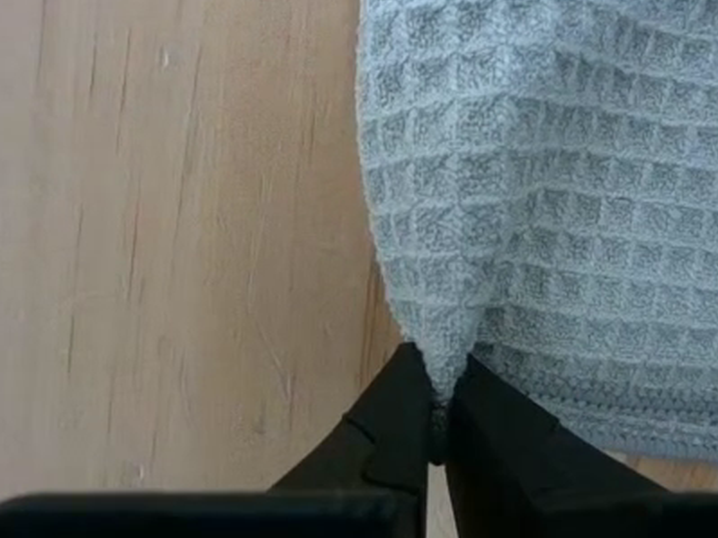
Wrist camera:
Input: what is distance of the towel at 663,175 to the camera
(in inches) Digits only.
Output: 4.0
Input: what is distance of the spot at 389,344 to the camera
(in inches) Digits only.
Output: 4.2
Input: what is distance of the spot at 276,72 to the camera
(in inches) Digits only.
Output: 3.9
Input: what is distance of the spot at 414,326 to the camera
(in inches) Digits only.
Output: 3.8
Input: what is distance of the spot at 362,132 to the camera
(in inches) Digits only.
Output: 3.8
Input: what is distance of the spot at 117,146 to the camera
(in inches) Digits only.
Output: 3.9
